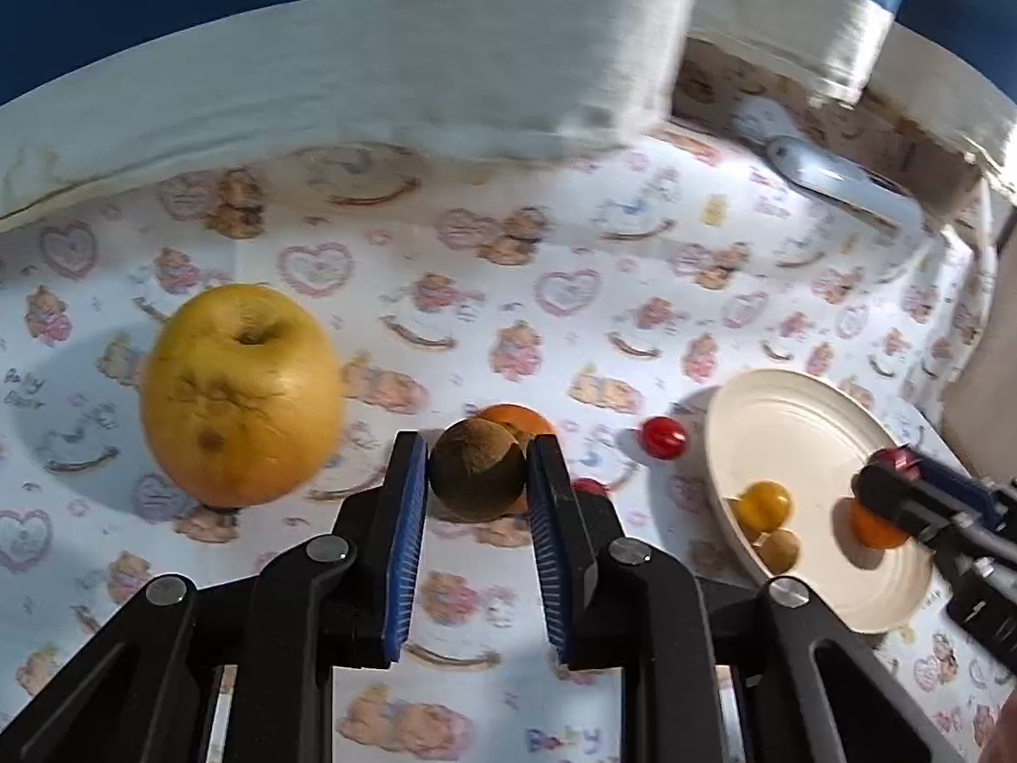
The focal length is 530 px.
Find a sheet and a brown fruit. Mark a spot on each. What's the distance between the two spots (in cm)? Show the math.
Sheet: at (560, 286), depth ≈ 28.4 cm
Brown fruit: at (477, 479), depth ≈ 11.5 cm
Gap in the image plane ≈ 6.9 cm
Depth gap = 28.4 - 11.5 = 16.9 cm
Distance = √(gap in the image plane² + depth gap²) = √(6.9² + 16.9²) = 18.3 cm
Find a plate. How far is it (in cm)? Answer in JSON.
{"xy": [794, 416], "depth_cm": 31.6}
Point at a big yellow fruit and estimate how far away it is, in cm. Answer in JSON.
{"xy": [242, 395], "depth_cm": 17.1}
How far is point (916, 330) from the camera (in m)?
0.35
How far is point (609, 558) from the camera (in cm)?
7.4
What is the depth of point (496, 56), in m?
0.11
